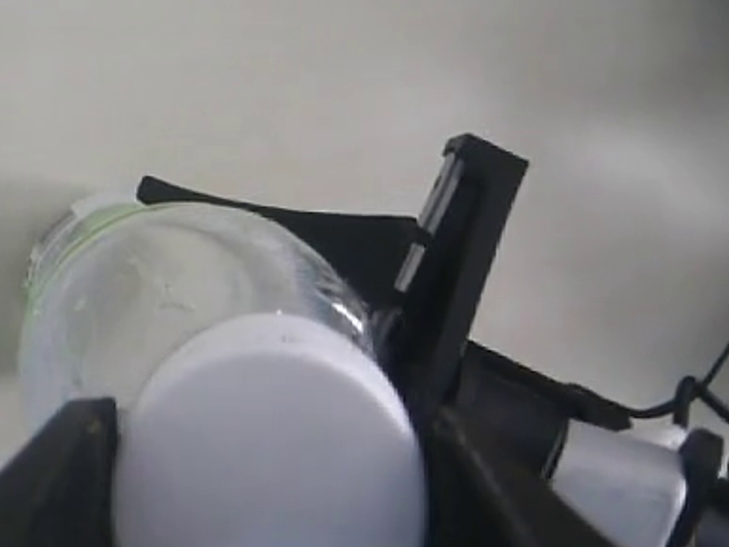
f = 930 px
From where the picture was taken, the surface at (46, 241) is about 12.0 in away.
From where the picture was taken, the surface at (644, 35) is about 19.7 in away.
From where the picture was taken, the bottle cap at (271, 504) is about 3.9 in away.
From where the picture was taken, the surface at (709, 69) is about 21.4 in away.
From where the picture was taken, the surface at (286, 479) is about 3.9 in away.
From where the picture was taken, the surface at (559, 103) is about 18.5 in away.
